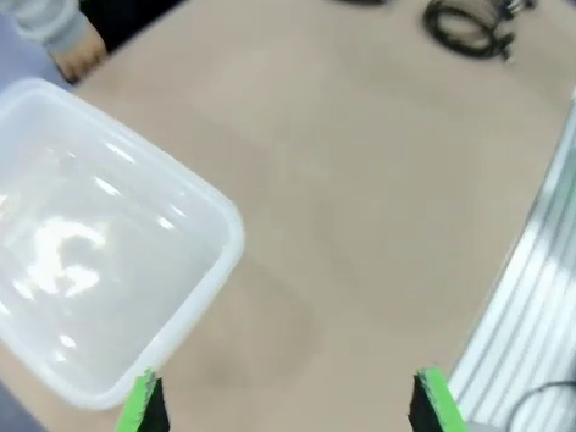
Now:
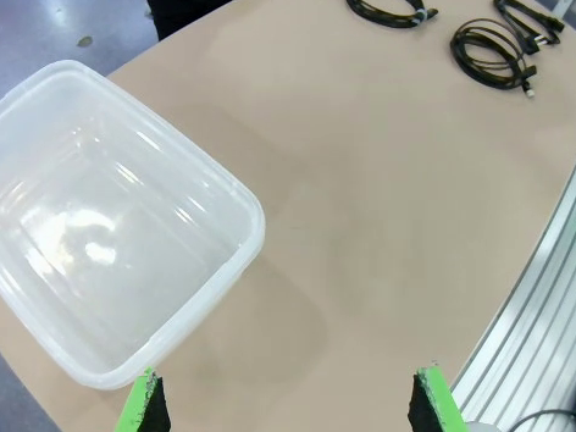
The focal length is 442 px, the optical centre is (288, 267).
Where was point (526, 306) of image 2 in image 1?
[522, 278]
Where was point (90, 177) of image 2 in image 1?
[69, 193]
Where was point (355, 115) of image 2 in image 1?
[331, 101]
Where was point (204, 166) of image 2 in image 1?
[177, 175]
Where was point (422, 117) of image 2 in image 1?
[400, 97]
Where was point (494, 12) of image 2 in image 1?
out of view
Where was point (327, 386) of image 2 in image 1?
[323, 381]
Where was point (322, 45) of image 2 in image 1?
[292, 32]
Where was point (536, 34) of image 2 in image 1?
[510, 0]
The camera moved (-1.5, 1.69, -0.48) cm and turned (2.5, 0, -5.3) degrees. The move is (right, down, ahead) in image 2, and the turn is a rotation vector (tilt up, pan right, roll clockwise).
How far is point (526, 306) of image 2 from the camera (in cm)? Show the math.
Match in image 1: (522, 278)
Lens distortion: too large to triangulate
Depth ≈ 64.8 cm
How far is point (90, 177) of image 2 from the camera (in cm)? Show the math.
Match in image 1: (69, 193)
Lens distortion: too large to triangulate
Depth ≈ 48.7 cm
